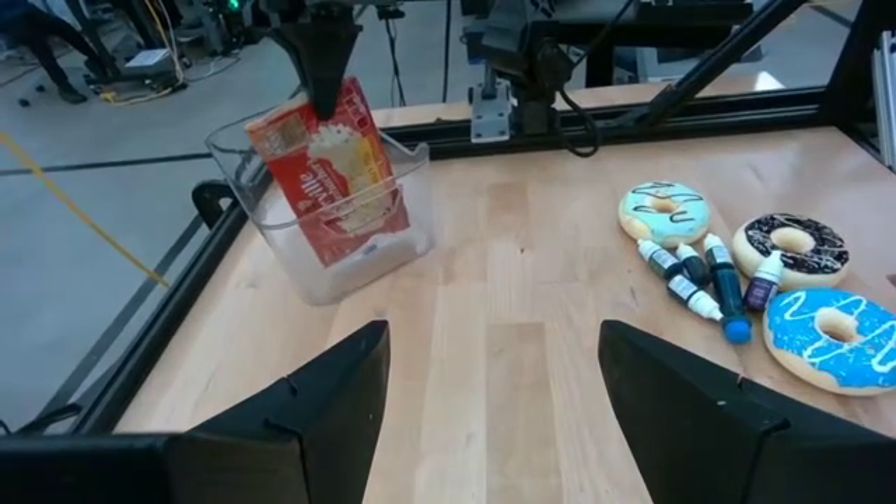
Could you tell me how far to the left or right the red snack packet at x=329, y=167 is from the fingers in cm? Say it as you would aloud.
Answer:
left by twelve centimetres
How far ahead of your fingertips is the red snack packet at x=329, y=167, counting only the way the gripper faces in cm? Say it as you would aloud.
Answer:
twenty-nine centimetres
